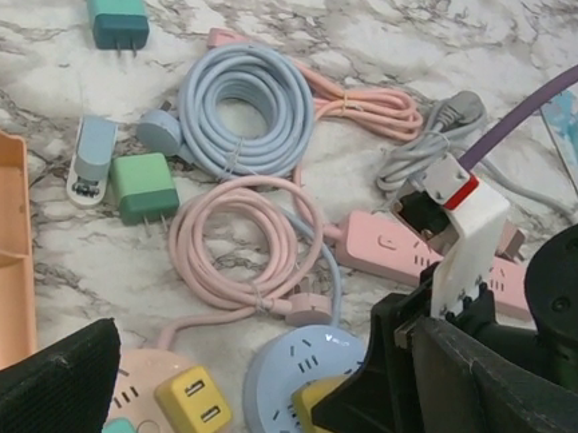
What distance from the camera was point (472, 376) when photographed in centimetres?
10.3

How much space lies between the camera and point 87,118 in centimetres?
41.8

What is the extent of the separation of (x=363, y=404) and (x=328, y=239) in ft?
0.627

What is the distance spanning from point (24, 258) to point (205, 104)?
18.0 cm

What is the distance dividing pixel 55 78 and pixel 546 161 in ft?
1.717

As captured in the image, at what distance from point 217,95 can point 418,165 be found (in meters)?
0.187

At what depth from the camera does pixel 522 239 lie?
22.48 inches

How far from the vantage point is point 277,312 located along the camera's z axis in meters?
0.438

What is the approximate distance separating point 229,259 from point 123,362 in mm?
124

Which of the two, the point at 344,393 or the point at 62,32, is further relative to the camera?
the point at 62,32

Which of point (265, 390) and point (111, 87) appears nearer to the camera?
point (265, 390)

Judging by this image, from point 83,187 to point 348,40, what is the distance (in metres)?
0.321

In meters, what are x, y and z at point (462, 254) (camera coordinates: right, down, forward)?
(0.082, 0.018, 0.274)

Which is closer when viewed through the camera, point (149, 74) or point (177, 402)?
point (177, 402)

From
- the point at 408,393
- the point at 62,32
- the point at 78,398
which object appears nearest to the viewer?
the point at 78,398

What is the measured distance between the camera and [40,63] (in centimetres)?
45.8

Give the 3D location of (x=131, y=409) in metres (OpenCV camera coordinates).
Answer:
(-0.100, 0.123, 0.361)

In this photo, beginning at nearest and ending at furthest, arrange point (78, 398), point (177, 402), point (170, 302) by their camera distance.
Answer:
point (78, 398) → point (177, 402) → point (170, 302)

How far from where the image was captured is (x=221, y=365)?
0.426 meters

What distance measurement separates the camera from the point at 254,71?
0.483 meters

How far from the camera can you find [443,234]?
27.6 centimetres

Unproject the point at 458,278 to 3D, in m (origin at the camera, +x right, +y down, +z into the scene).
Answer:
(0.083, 0.031, 0.283)

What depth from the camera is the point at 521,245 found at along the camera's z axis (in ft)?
1.862
